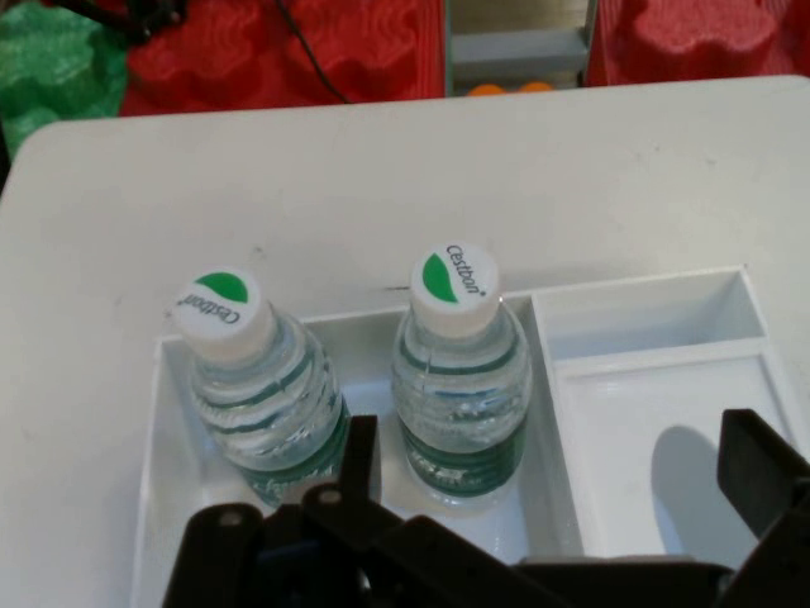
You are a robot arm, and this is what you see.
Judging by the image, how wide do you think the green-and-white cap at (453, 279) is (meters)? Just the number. 0.030
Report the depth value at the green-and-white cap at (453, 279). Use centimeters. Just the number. 26.4
